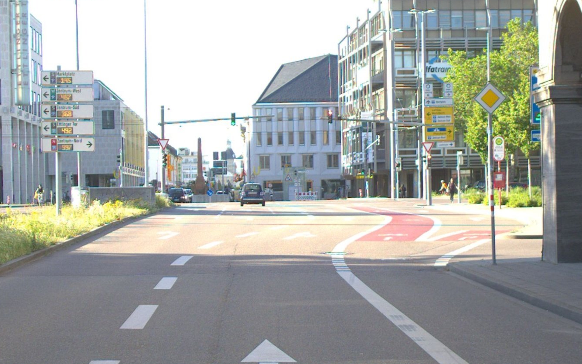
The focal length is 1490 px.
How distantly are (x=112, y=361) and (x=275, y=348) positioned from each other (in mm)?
1817

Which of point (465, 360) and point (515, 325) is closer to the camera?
point (465, 360)

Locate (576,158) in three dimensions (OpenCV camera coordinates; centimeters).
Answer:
(496, -40, 2605)

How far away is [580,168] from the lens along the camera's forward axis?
85.4 feet

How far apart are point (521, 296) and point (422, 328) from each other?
5043 millimetres

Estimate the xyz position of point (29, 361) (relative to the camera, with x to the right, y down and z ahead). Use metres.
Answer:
(-2.27, 1.55, 12.92)

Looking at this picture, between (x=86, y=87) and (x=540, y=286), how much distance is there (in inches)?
1271

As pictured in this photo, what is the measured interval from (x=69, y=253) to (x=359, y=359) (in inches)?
732

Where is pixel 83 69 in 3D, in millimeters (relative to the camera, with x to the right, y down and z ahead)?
(-7133, -3819, 51266)

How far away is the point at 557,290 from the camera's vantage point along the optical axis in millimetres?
20095

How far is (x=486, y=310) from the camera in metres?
18.6

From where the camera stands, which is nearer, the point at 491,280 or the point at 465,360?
the point at 465,360

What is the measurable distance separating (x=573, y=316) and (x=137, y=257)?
45.2 ft

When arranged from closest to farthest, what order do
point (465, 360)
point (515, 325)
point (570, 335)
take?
point (465, 360) → point (570, 335) → point (515, 325)

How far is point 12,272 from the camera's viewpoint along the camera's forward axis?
25358mm

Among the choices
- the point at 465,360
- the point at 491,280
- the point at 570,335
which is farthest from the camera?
the point at 491,280

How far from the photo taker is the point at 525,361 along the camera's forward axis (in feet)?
43.5

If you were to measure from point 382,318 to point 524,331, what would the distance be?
2.17 metres

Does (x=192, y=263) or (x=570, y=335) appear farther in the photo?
(x=192, y=263)

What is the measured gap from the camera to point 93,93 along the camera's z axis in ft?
168

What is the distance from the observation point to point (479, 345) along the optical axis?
14569 mm

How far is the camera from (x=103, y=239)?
36927mm

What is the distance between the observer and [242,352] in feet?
45.5
